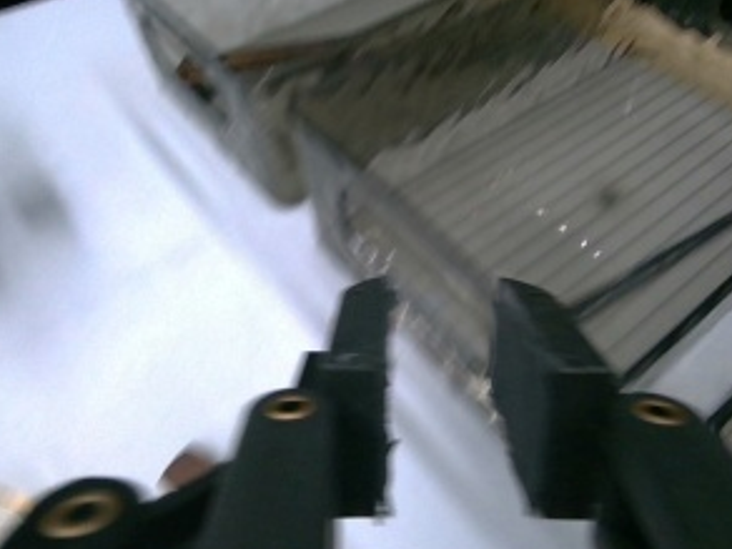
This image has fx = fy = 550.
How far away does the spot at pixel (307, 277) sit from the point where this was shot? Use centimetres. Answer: 25.2 cm
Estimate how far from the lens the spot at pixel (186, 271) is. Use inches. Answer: 10.2 in
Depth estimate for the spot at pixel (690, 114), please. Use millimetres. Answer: 305 mm
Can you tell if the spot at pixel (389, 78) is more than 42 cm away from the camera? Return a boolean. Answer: False
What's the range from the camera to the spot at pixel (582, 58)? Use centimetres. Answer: 32.6 cm
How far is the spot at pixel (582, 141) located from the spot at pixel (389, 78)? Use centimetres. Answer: 11.8 cm
